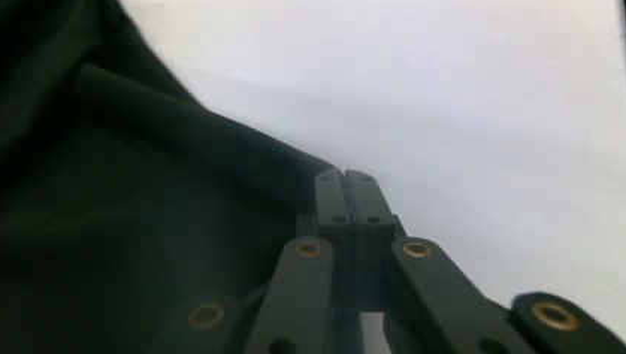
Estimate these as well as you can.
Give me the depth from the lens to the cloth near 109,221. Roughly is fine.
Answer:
~125 mm
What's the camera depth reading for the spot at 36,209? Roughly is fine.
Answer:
~129 mm
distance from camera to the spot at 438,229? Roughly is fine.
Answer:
~134 mm
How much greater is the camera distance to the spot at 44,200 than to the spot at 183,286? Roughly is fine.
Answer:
~24 mm
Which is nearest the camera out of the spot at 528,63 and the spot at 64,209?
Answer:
the spot at 64,209
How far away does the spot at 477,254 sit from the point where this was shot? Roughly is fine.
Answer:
~129 mm
